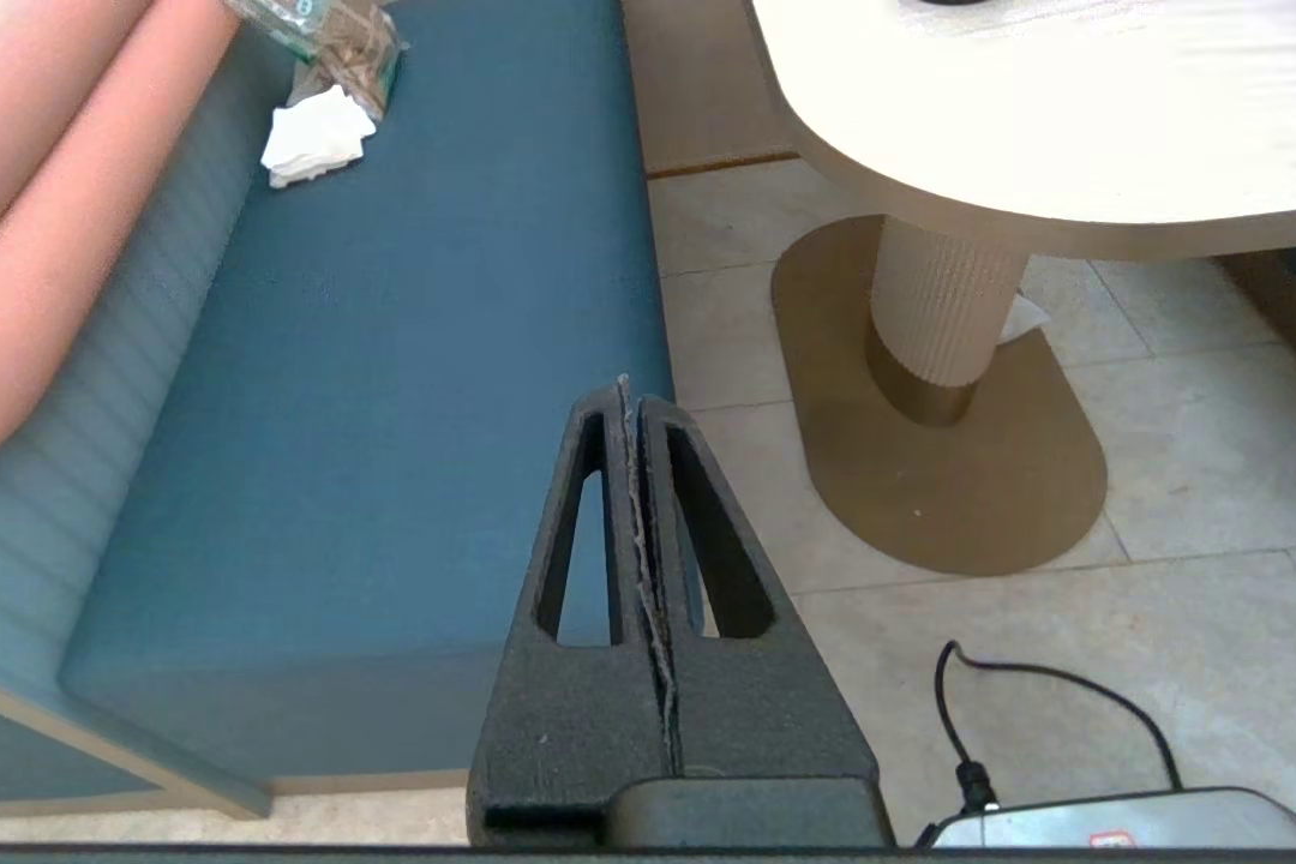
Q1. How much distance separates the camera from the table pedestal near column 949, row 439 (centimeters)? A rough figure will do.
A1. Approx. 108 cm

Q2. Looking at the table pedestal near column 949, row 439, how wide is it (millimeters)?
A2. Approx. 402 mm

